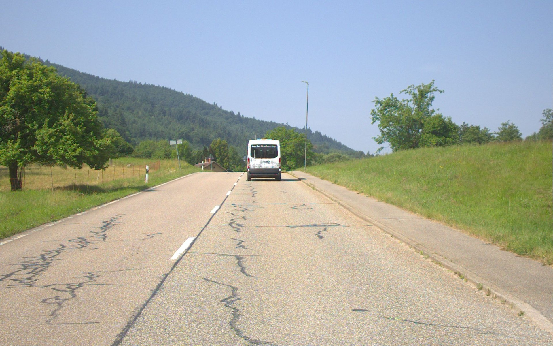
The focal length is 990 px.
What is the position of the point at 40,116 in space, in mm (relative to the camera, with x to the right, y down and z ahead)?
(-9974, -2260, 42078)

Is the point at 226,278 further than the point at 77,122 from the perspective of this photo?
No

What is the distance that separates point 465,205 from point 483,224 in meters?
5.62

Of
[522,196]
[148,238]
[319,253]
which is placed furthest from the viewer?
[522,196]

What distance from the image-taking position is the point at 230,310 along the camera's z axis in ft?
32.6

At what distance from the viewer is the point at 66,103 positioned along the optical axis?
137ft

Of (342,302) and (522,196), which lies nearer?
(342,302)

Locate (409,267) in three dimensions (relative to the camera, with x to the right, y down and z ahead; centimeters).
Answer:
(192, 139, 1406)

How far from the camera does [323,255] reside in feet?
51.3

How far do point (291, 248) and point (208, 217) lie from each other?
27.2ft

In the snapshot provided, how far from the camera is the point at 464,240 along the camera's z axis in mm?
17851

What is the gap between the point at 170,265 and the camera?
14.2 m

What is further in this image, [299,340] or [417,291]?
[417,291]

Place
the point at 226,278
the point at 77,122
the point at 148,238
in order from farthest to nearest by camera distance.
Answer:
1. the point at 77,122
2. the point at 148,238
3. the point at 226,278

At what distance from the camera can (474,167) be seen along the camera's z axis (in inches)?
1277

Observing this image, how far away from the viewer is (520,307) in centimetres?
993

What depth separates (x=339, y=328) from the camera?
351 inches

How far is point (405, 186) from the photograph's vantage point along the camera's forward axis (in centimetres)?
3394

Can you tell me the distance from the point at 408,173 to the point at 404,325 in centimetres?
2878

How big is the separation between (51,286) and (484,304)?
5.30 meters

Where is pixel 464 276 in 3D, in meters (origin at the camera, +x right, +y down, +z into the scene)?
(2.43, 1.35, 12.59)

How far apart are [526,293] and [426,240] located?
22.2ft

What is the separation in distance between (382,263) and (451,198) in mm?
12604
